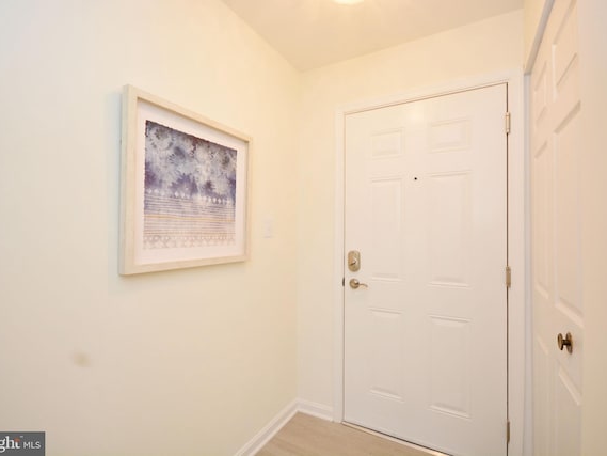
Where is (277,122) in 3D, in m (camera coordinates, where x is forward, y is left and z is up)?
(1.92, 0.17, 0.70)

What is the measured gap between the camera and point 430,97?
66.9 inches

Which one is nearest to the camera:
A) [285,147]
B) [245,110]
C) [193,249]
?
[193,249]

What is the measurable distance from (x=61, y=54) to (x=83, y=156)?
1.01 feet

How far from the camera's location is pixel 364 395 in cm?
186

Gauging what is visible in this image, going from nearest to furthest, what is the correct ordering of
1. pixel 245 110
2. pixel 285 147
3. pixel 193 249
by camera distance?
pixel 193 249
pixel 245 110
pixel 285 147

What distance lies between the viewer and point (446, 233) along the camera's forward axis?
1.64 m

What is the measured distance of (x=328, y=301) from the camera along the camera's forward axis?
2.00 metres

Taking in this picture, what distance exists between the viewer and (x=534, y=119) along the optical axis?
54.0 inches

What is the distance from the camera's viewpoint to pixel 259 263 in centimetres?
177

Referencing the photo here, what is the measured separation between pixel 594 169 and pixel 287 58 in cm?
184

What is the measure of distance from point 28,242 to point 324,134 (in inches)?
65.3

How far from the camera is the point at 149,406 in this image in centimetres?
118

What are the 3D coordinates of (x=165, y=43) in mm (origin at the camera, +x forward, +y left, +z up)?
(1232, 571, 769)

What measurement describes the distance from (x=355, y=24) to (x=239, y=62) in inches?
27.0

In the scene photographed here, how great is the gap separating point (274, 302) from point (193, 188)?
93 centimetres

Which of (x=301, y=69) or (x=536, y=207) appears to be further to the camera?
(x=301, y=69)

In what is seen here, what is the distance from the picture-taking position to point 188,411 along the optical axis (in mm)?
1322

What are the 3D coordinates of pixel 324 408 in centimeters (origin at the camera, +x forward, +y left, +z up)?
(198, -15, -123)

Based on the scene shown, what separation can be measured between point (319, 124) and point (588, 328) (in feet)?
5.84

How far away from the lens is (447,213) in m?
1.64

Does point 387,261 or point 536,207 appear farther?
point 387,261

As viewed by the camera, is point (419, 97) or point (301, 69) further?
point (301, 69)
